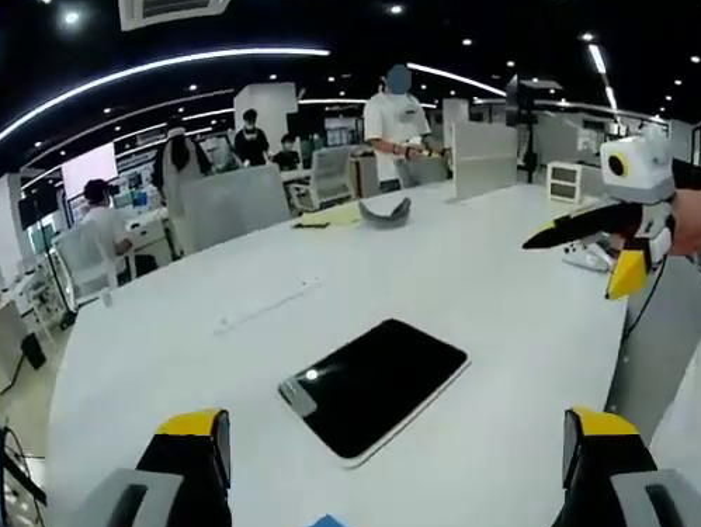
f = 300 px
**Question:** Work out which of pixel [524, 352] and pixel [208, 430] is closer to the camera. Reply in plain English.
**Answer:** Pixel [208, 430] is in front.

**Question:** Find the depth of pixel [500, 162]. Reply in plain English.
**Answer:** Around 1423 millimeters.

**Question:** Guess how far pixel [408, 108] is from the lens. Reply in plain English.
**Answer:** Close to 1608 millimeters.

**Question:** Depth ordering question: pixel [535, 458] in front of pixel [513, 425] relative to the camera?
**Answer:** yep

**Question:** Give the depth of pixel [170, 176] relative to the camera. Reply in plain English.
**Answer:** It's 1975 millimeters away.

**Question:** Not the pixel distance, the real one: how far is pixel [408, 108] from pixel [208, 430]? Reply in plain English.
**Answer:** approx 1864 millimeters

